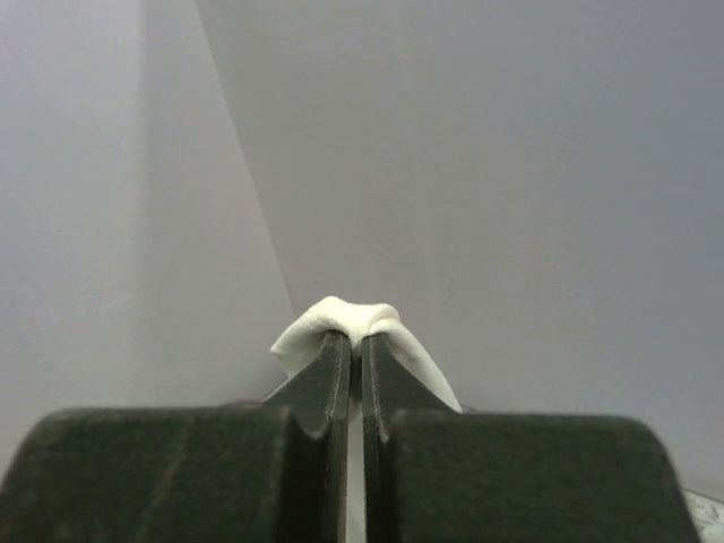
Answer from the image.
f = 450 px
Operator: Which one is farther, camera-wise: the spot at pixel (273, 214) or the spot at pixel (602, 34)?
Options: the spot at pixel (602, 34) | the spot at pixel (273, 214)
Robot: the spot at pixel (273, 214)
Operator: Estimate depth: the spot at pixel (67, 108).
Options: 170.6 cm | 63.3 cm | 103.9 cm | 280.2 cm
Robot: 63.3 cm
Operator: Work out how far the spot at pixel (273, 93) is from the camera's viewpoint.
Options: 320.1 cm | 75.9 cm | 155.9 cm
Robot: 75.9 cm
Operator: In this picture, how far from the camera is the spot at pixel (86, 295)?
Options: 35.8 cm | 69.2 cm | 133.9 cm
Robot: 69.2 cm
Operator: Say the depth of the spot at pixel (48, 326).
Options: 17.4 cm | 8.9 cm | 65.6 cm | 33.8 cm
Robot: 65.6 cm
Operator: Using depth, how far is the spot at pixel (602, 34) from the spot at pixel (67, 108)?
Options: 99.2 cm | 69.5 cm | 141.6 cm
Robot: 69.5 cm
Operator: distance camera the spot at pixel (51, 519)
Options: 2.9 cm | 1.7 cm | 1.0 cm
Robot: 2.9 cm
